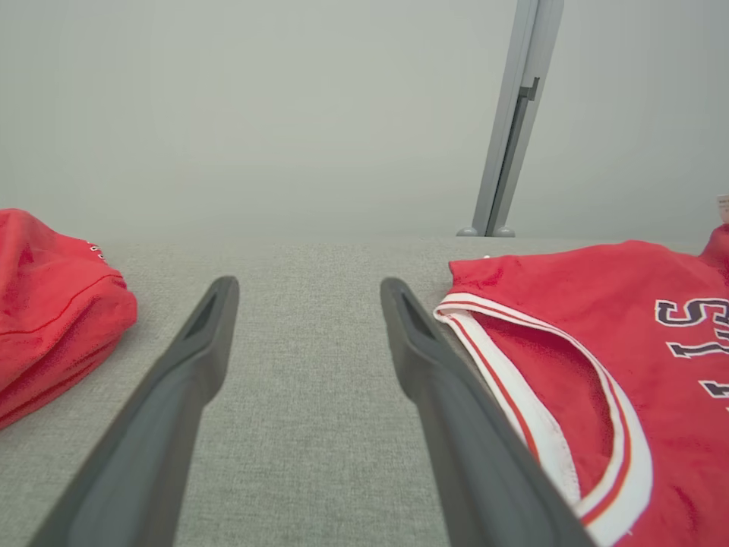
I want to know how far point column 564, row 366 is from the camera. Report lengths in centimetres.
24.6 cm
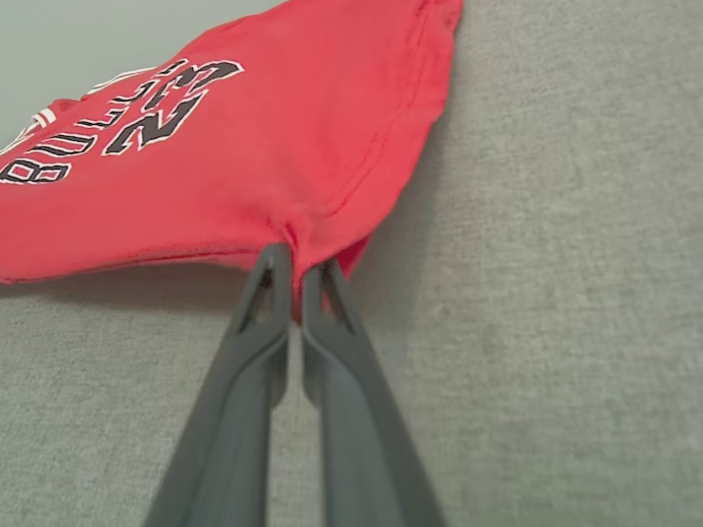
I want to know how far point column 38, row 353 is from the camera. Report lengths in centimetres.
20.2 cm
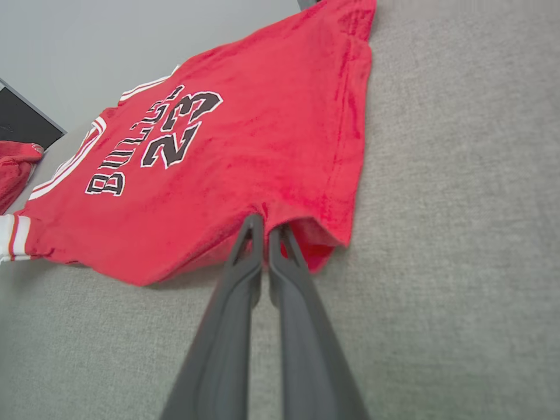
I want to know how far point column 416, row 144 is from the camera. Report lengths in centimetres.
15.1 cm
